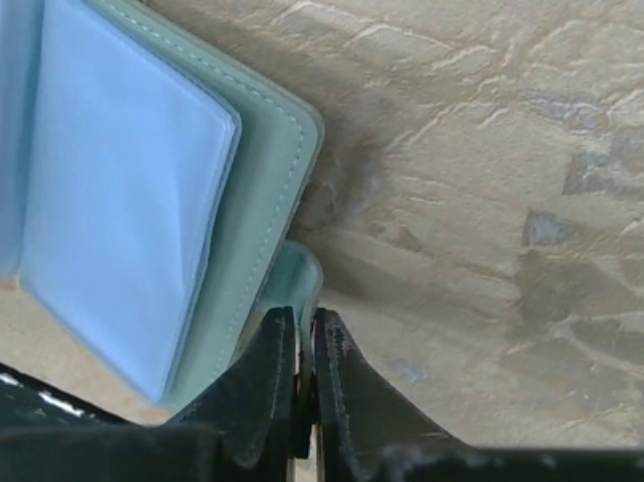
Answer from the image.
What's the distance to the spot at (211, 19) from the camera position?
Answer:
Its depth is about 13.7 centimeters.
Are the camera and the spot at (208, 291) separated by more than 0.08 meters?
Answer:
yes
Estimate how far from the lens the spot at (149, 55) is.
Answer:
12.1 centimeters from the camera.
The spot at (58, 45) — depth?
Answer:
I'd say 13.5 centimeters.
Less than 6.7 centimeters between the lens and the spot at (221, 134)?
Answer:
no
